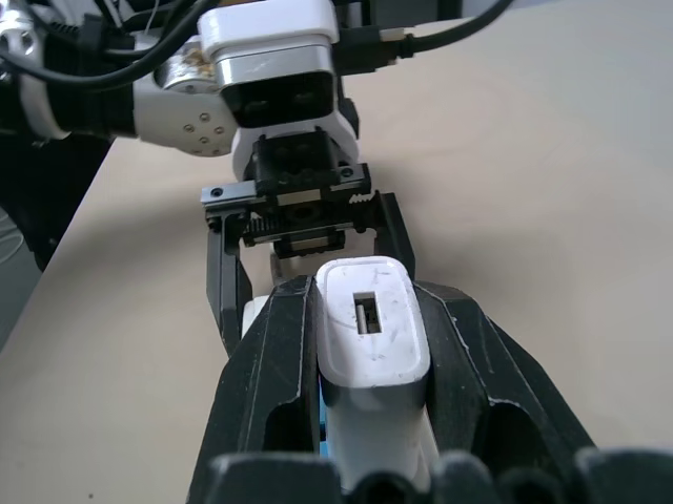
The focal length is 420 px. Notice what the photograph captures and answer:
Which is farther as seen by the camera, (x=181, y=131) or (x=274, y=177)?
(x=181, y=131)

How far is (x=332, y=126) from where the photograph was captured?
187mm

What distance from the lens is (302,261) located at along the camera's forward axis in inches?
8.93

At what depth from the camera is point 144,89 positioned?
21.8 cm

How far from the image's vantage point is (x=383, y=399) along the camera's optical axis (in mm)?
78

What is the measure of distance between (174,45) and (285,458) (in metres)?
0.144

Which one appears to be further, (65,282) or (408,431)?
(65,282)

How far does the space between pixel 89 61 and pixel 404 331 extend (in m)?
0.211

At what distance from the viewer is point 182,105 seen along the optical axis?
0.722 feet

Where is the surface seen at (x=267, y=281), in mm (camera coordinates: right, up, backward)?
(-35, -17, -232)

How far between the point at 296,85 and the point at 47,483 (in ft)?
0.570

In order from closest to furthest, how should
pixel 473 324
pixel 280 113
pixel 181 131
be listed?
pixel 473 324, pixel 280 113, pixel 181 131

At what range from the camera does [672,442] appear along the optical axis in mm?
142

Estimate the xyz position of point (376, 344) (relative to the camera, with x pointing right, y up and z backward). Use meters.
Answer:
(0.009, -0.018, -0.081)

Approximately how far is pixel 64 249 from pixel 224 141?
140mm

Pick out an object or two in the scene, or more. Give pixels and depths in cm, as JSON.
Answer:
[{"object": "charger", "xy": [371, 336], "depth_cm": 8.3}]

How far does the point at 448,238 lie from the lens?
0.237 metres

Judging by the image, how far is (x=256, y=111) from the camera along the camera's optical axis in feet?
0.519
